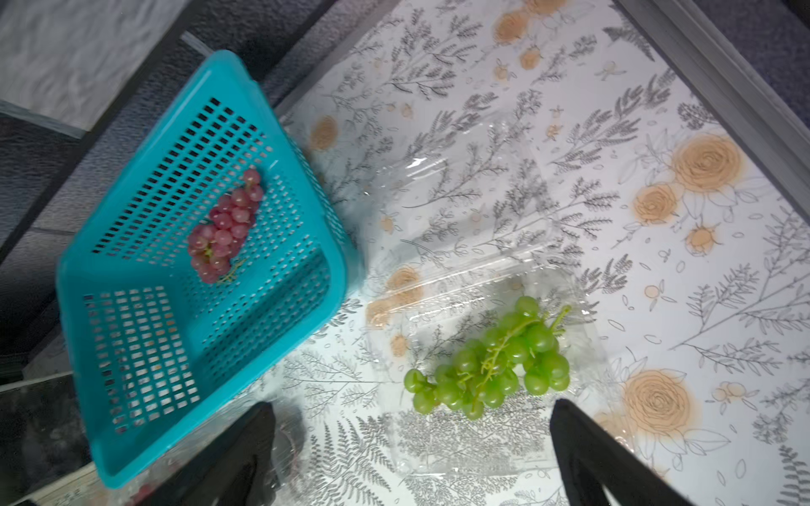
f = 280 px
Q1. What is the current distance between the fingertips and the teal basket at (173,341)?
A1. 437 mm

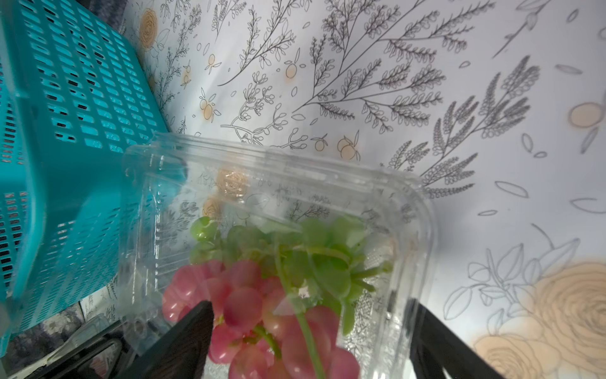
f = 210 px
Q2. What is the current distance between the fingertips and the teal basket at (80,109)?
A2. 203 mm

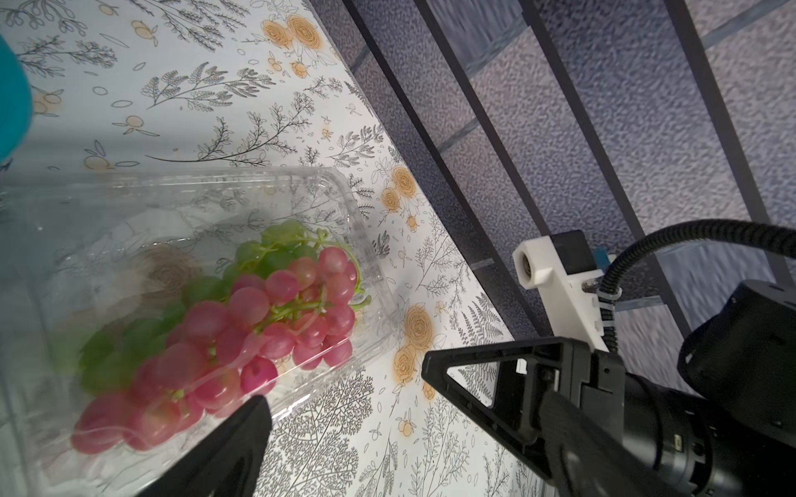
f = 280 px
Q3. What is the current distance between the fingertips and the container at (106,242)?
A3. 190 mm

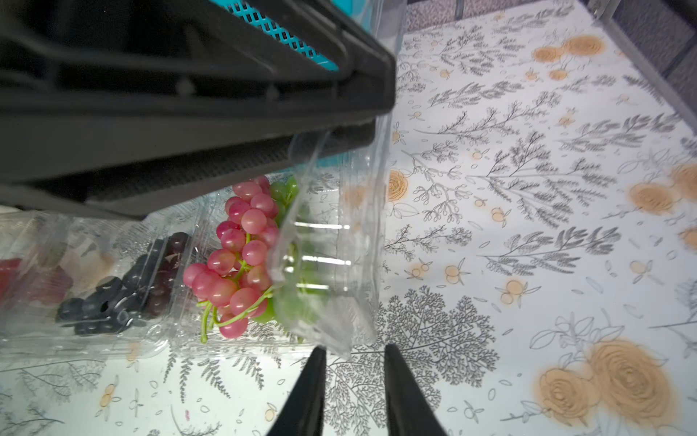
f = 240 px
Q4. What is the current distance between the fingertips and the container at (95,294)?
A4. 280 mm

